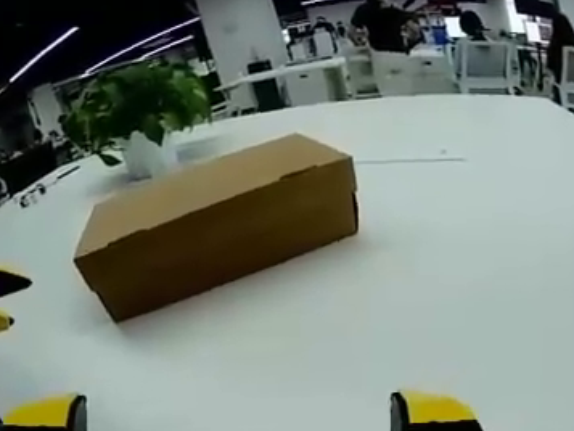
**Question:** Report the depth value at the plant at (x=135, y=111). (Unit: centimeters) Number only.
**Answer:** 67.8

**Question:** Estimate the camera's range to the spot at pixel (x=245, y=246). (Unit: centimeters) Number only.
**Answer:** 34.0

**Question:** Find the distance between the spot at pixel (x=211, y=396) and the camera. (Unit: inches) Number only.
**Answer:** 8.8

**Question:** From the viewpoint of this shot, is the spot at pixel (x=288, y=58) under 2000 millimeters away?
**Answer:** No

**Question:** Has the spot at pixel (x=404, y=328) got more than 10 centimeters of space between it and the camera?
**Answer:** Yes

